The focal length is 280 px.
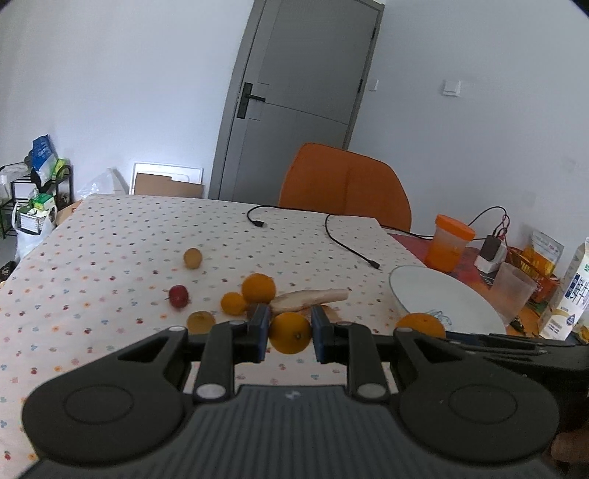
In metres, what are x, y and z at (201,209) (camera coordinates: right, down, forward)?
(-0.176, -0.072, 0.508)

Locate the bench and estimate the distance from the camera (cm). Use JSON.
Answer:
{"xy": [110, 258], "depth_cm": 29.6}

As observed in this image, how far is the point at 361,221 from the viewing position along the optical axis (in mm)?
663

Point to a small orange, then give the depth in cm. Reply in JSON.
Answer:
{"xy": [290, 332], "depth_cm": 12.9}

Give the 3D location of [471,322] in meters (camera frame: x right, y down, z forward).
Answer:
(0.274, 0.117, 0.344)

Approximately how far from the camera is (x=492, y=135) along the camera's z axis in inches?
30.43

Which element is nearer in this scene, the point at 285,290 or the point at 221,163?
the point at 285,290

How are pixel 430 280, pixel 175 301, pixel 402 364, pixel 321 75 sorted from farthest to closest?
pixel 321 75 → pixel 430 280 → pixel 175 301 → pixel 402 364

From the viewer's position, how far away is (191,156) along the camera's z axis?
1551 mm

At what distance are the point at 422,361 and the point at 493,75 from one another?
4.030ft

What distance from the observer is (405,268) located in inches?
15.78

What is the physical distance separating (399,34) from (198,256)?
1.778 metres

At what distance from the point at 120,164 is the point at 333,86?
1.459 m

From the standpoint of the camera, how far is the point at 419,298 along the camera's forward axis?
0.380m

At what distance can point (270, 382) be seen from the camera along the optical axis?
0.689 feet

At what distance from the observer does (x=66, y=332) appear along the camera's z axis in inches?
7.02

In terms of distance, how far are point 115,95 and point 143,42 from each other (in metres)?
0.369

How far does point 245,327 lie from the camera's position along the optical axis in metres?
0.105

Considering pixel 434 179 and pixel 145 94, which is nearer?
pixel 434 179
